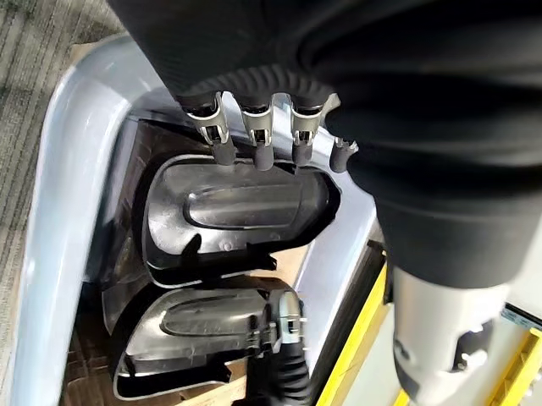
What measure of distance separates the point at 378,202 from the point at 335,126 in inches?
0.89

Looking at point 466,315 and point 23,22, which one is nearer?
point 466,315

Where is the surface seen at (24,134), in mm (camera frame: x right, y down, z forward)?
(-546, -179, 596)

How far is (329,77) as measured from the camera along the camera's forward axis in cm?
6.4

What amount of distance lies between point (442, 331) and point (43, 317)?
234mm

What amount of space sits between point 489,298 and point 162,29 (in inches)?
3.95

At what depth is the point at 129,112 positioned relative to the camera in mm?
181

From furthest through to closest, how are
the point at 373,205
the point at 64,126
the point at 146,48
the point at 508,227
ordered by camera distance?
the point at 373,205, the point at 64,126, the point at 146,48, the point at 508,227

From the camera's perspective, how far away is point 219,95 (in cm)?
12.3

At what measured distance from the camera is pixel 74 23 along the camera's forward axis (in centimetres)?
56.8

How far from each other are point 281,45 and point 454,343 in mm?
85

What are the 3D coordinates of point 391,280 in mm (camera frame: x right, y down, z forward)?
(32, 17, 77)

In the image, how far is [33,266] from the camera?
0.577ft

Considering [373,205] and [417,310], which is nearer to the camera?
[417,310]

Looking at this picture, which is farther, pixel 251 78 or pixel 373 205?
pixel 373 205

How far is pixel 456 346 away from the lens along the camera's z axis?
70 millimetres

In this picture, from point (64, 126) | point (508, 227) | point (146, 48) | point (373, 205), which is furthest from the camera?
point (373, 205)

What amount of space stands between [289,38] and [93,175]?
0.528ft

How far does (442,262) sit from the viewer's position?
0.198ft

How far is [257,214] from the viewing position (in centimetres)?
38.0

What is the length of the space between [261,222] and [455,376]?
0.323 meters

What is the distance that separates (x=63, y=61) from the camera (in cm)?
58.7

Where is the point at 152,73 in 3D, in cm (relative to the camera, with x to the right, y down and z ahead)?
(-7.7, -9.0, 17.1)
